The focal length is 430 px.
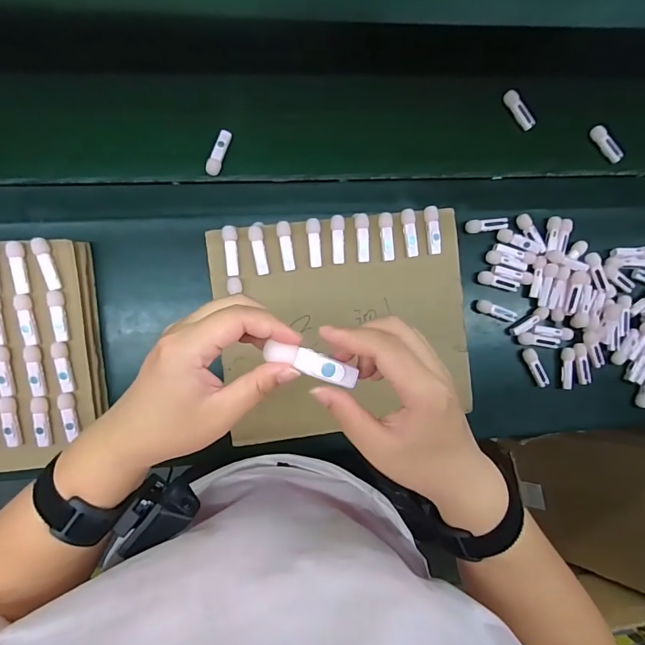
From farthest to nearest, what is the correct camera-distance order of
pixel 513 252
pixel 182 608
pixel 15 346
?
pixel 513 252
pixel 15 346
pixel 182 608

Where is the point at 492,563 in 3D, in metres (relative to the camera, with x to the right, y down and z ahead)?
(0.124, 0.177, 0.307)

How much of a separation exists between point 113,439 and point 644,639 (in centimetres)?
194.6

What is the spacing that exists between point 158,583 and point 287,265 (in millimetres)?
420

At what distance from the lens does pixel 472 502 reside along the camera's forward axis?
28.3 cm

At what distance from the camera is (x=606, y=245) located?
713 millimetres

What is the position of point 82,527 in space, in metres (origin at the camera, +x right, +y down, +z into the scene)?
(-0.154, 0.131, 0.262)

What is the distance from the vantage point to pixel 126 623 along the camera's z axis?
0.20m

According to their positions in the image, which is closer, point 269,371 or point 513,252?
point 269,371

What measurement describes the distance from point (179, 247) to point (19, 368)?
263 mm

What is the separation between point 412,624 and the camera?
23.6 centimetres

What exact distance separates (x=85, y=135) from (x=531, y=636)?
3.017 ft

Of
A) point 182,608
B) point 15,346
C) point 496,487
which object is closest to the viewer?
point 182,608

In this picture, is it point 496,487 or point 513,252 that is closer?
point 496,487

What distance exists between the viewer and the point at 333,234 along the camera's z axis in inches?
23.11

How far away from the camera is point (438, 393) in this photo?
0.25m

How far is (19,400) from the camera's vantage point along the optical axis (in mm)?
540

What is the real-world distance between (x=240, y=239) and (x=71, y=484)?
381 millimetres

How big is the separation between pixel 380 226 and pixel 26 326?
484mm

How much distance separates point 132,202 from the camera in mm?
635

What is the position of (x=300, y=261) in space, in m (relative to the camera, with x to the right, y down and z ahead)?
(-0.031, -0.083, 0.585)

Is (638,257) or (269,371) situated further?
(638,257)

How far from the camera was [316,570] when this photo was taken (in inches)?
10.11
